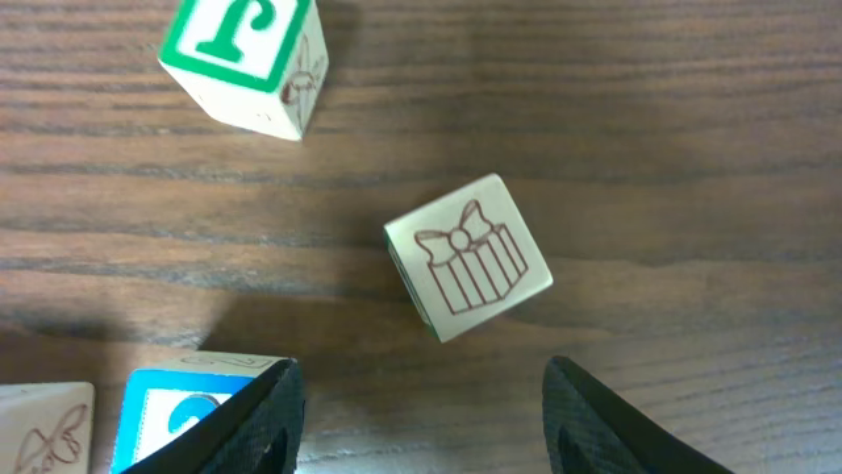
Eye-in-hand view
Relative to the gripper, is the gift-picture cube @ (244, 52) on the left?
Yep

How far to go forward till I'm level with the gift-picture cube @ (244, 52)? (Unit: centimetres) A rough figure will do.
4

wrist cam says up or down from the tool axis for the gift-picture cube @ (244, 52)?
up

